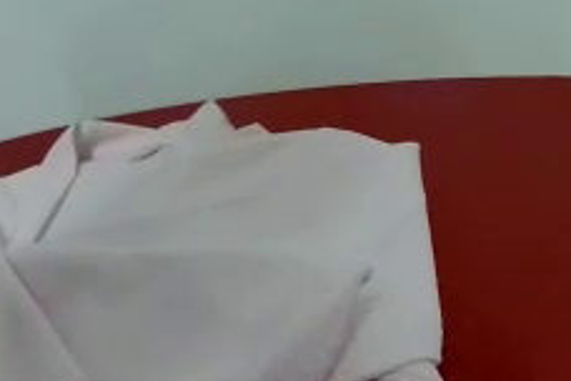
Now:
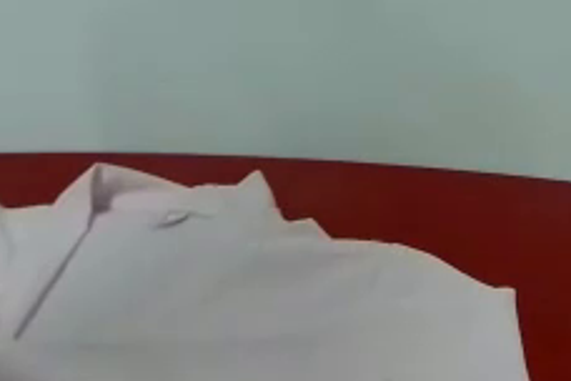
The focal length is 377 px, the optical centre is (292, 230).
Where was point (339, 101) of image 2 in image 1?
[277, 38]
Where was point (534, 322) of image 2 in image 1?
[442, 169]
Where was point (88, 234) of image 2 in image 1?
[77, 177]
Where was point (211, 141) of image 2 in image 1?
[172, 93]
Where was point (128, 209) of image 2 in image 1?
[107, 154]
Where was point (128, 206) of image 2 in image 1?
[107, 152]
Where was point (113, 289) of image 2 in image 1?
[106, 205]
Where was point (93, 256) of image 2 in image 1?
[85, 190]
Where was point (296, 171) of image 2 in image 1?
[249, 104]
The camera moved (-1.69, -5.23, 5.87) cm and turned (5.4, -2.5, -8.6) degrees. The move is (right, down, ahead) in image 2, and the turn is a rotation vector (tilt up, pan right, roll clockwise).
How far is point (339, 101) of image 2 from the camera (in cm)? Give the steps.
Same point in image 1: (277, 38)
Lens distortion: too large to triangulate
Estimated depth ≈ 38.3 cm
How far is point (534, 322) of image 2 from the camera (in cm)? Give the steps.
Same point in image 1: (442, 169)
Lens distortion: too large to triangulate
Estimated depth ≈ 18.4 cm
